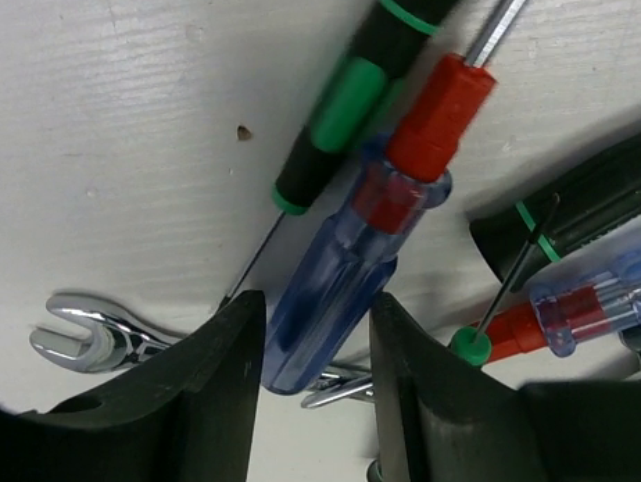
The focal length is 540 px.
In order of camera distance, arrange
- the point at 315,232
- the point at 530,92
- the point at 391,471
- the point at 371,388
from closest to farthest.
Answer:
1. the point at 391,471
2. the point at 530,92
3. the point at 315,232
4. the point at 371,388

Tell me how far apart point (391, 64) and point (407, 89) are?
0.036ft

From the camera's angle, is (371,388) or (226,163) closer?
(226,163)

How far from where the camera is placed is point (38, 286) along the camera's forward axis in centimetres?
14.6

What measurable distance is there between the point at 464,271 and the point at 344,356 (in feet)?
0.156

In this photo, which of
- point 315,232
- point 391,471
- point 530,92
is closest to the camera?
point 391,471

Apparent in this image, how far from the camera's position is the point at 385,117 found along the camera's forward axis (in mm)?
112

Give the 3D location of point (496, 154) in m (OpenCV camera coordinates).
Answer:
(0.040, -0.019, 0.121)

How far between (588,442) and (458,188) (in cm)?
9.9

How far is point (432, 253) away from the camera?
0.139 meters

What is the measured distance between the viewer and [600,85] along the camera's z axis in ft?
0.365

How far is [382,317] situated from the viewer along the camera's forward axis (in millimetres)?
119

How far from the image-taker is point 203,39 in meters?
0.105

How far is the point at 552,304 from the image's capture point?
0.139m

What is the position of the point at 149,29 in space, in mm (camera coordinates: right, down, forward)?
(-32, -40, 103)

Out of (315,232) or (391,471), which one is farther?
(315,232)

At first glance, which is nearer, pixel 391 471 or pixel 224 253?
pixel 391 471

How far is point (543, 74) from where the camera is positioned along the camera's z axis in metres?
0.109

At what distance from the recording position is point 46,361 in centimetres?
16.6

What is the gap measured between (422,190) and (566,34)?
4.2 cm

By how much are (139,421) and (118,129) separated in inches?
3.00

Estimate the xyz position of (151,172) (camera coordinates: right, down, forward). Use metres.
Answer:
(-0.038, -0.015, 0.123)

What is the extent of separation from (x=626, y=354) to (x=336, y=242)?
111mm
